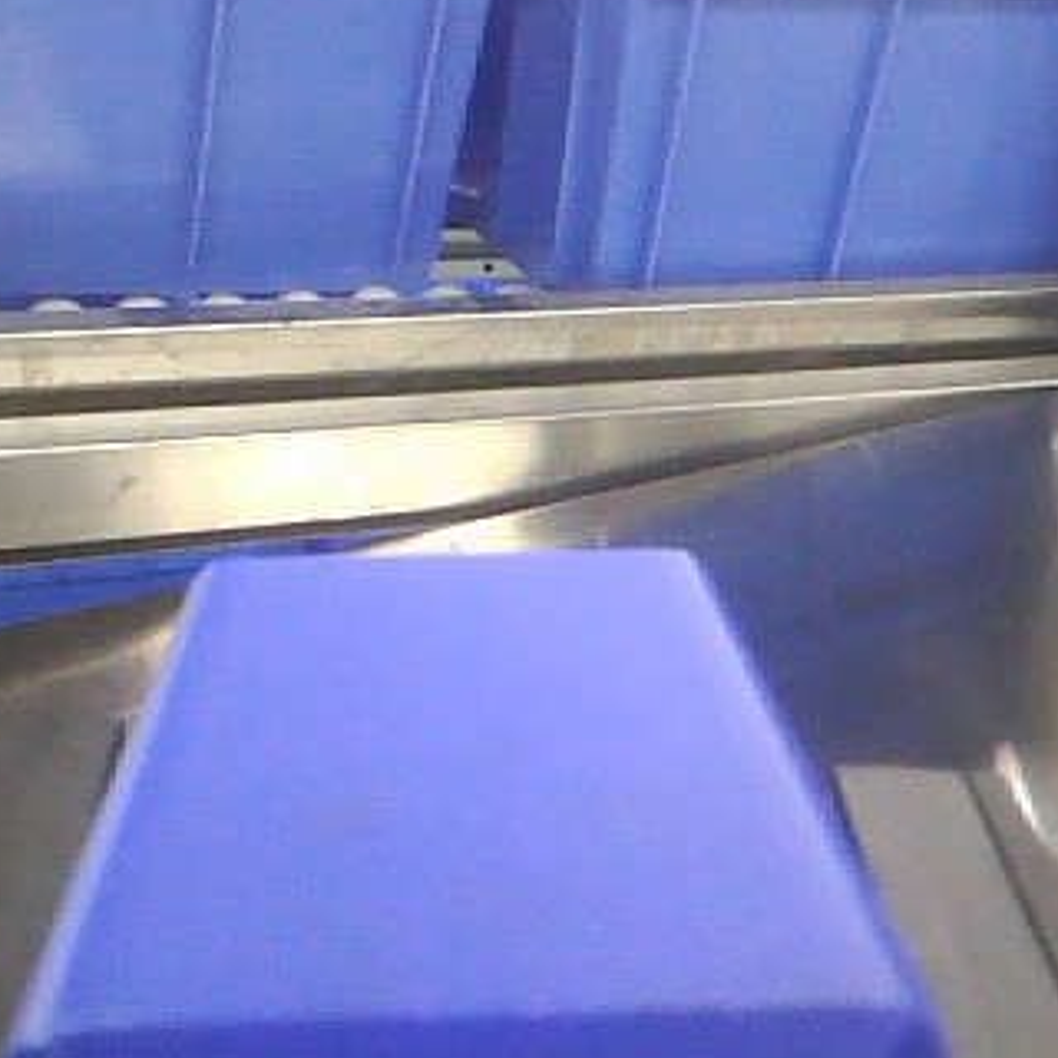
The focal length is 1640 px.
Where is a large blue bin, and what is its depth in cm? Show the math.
Position in the image: (471, 980)
Endpoints: (41, 963), (907, 963)
Size in pixels = 907 - 41 = 866 px
True size ≈ 3.9 cm
Distance = focal length * true size / size in pixels = 1640 * 3.9 / 866 = 7.4 cm
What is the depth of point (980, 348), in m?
0.784
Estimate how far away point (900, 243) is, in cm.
77.5
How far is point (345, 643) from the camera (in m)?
0.113
